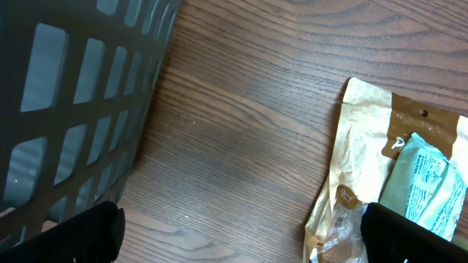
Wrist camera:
[request] Compute the distance between the fingertips and the teal packet at (425, 191). Use cm. A rough figure will do. Digits only.
[reply] 18
